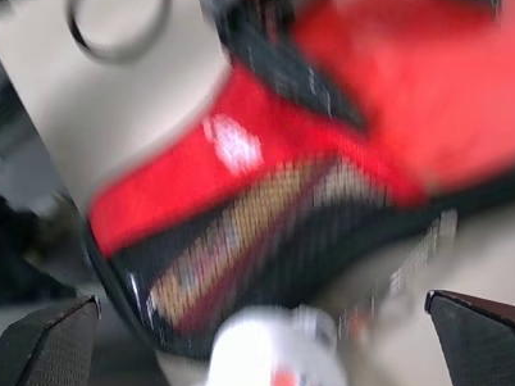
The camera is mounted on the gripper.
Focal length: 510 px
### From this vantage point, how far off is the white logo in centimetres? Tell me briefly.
That's 23.2 cm.

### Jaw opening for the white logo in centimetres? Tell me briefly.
I'd say 1.7 cm.

